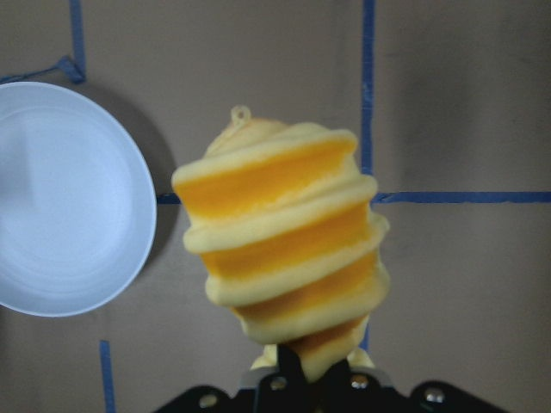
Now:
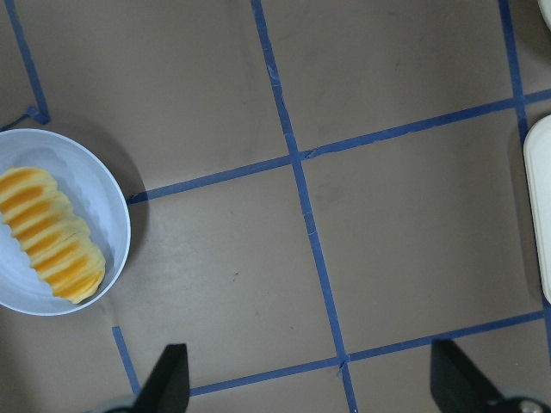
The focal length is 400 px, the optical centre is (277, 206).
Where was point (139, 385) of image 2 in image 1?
[116, 411]
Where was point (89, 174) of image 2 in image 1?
[118, 158]
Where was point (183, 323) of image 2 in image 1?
[185, 355]
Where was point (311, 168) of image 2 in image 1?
[382, 214]
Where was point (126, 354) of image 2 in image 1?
[109, 374]
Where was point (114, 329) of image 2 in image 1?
[102, 342]
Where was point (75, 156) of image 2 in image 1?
[106, 132]
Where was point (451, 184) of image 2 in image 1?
[537, 271]
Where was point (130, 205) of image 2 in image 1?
[160, 205]
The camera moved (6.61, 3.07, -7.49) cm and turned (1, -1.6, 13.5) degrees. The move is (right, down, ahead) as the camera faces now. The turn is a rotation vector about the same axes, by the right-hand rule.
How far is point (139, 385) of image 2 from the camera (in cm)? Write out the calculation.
In image 1: (116, 411)
Lens distortion: small
Corrected for the turn = (116, 411) rotated by (-1, 1.6, -13.5) degrees = (180, 449)
Parallax in y = 449 - 385 = 64 px
Pixels from centre = 449 - 206 = 243 px
Depth = (focal length × move down - pixels from centre × move ahead) / parallax = (400 × 3.07 - 243 × (-7.49)) / 64 = (1228 - (-1820.07)) / 64 = 3048.07 / 64 = 47.6 cm
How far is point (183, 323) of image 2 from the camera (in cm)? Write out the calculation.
In image 1: (185, 355)
Lens distortion: small
Corrected for the turn = (185, 355) rotated by (-1, 1.6, -13.5) degrees = (234, 378)
Parallax in y = 378 - 323 = 55 px
Pixels from centre = 378 - 206 = 172 px
Depth = (focal length × move down - pixels from centre × move ahead) / parallax = (400 × 3.07 - 172 × (-7.49)) / 55 = (1228 - (-1288.28)) / 55 = 2516.28 / 55 = 45.8 cm
